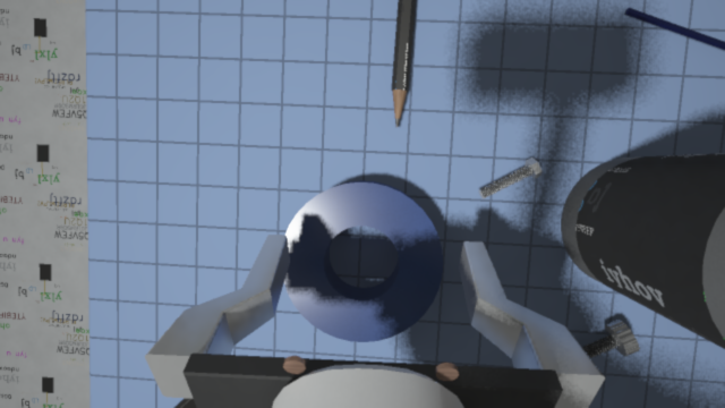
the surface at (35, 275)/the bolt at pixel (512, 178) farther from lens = surface at (35, 275)
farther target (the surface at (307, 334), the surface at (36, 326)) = surface at (36, 326)
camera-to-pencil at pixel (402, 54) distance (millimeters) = 175
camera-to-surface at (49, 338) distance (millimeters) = 1228
